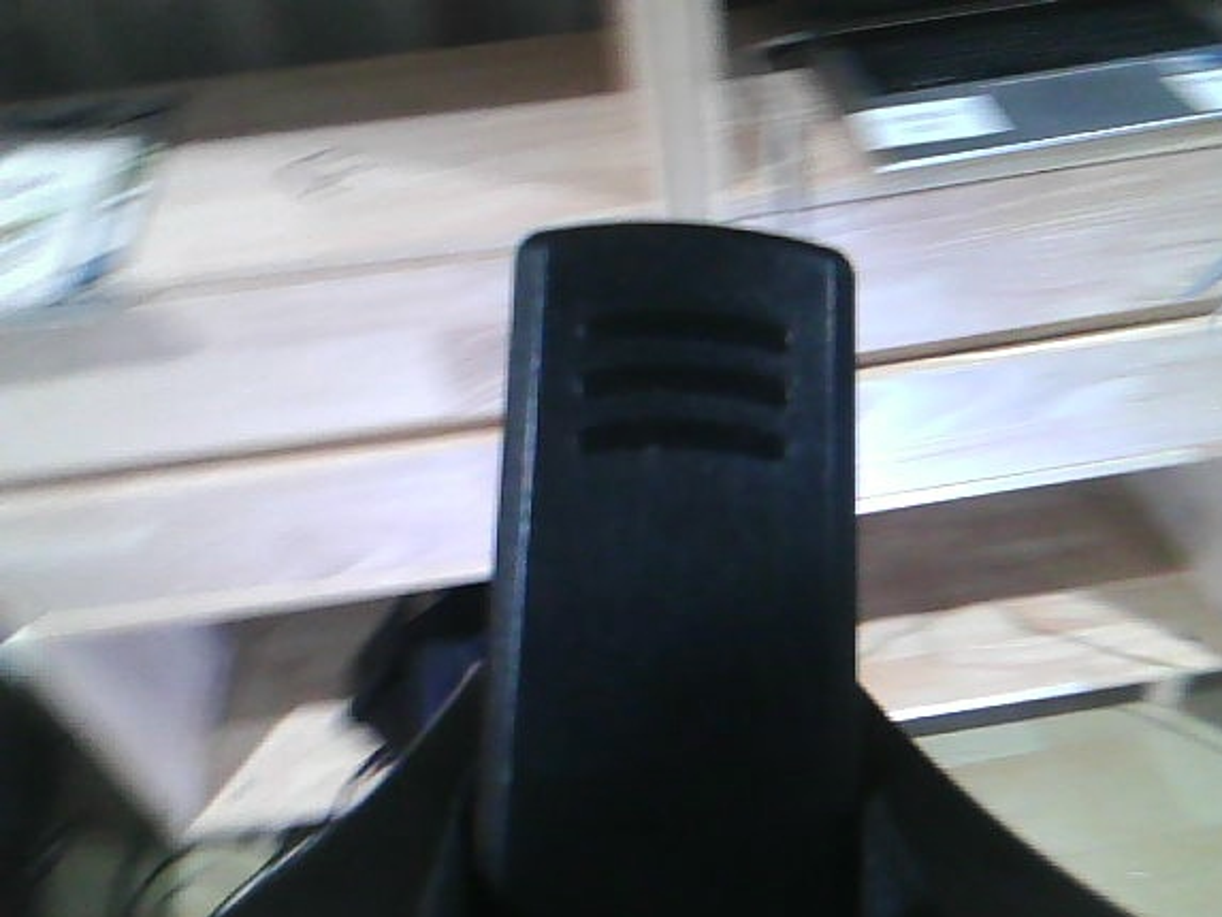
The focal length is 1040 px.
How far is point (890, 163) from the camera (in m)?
0.658
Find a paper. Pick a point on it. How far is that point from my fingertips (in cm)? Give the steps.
Where the fingertips would meet: pixel (660, 724), depth ~ 12.0 cm
Paper: pixel (973, 116), depth ~ 65.8 cm
Forward = object depth - fingertip depth = 65.8 - 12.0 = 53.8 cm
Right of the fingertips ~ 19.7 cm
Down from the fingertips ~ -24.7 cm
Total distance = sqrt(forward**2 + right**2 + down**2) = sqrt(53.8**2 + 19.7**2 + (-24.7)**2) = 62.4 cm
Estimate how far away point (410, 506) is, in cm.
78.2
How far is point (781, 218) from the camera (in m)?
0.668
